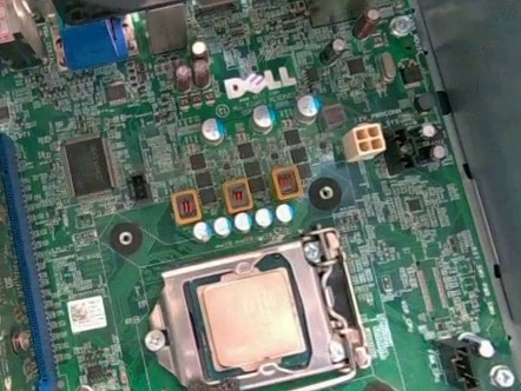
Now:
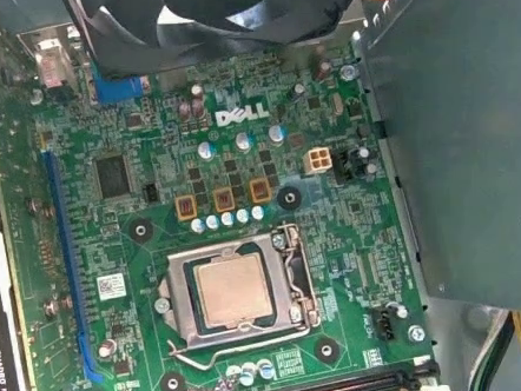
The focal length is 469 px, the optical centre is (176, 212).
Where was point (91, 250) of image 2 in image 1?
[59, 265]
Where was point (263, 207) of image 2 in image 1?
[291, 206]
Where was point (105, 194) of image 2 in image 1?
[78, 190]
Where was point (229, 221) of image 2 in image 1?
[245, 226]
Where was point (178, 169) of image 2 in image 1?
[176, 155]
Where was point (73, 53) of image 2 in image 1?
[33, 0]
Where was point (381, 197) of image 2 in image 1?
[448, 191]
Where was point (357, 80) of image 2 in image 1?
[414, 36]
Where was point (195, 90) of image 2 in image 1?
[197, 48]
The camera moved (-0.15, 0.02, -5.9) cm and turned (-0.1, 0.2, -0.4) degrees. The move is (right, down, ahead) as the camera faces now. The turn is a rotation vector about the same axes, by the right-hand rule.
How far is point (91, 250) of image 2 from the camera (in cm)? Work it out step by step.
In image 1: (59, 265)
Lens distortion: small
Corrected for the turn = (59, 265) rotated by (0.1, -0.2, 0.4) degrees = (57, 263)
Shift in x = 57 − 91 = -34 px
Pixels from centre = 57 − 176 = -119 px
Depth = (focal length × move right − pixels from centre × move ahead) ÷ shift = (469 × (-0.15) − (-119) × (-5.9)) ÷ (-34) = (-70.35 − 702.1) ÷ (-34) = -772.45 ÷ (-34) = 22.7 cm
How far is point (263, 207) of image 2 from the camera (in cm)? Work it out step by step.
In image 1: (291, 206)
Lens distortion: small
Corrected for the turn = (291, 206) rotated by (0.1, -0.2, 0.4) degrees = (289, 206)
Shift in x = 289 − 263 = 26 px
Pixels from centre = 289 − 176 = 113 px
Depth = (focal length × move right − pixels from centre × move ahead) ÷ shift = (469 × (-0.15) − 113 × (-5.9)) ÷ 26 = (-70.35 − (-666.7)) ÷ 26 = 596.35 ÷ 26 = 22.9 cm
